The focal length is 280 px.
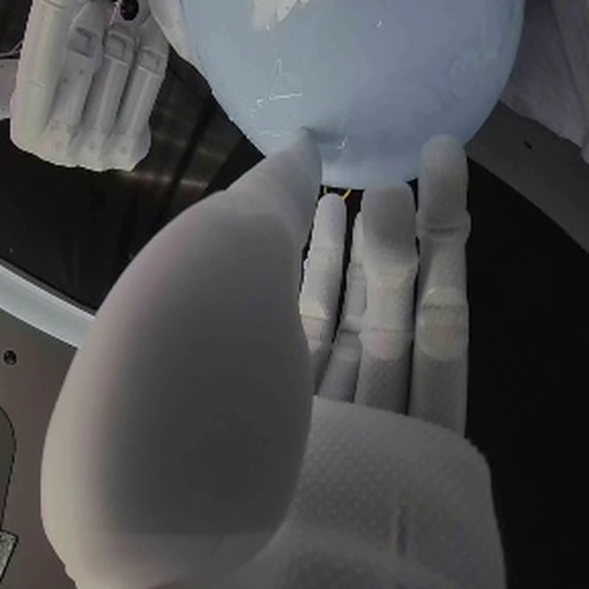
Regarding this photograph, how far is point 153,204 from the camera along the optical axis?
3.466 feet

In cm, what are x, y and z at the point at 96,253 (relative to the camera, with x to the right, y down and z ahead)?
(-92.6, -13.9, 107.8)

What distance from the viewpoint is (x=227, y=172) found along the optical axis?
1.069 meters

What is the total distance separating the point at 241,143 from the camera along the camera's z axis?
105.2 centimetres

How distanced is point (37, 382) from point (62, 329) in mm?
270

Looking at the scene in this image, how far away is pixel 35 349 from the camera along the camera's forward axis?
3.017ft

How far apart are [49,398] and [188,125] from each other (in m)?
1.149

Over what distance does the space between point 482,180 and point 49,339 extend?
1606mm

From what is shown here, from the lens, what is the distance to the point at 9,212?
79.7 cm

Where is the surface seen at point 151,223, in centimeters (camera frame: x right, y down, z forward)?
(-62.9, -24.8, 109.6)

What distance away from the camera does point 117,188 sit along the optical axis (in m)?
0.954

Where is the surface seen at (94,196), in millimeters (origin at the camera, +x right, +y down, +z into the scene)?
(-837, -321, 933)

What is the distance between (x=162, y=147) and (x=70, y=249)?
62.5cm

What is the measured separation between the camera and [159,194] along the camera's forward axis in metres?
1.041

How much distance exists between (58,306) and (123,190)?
0.670m

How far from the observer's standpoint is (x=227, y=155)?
1057 mm

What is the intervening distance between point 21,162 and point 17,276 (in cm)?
53.0

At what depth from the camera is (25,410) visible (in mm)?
783
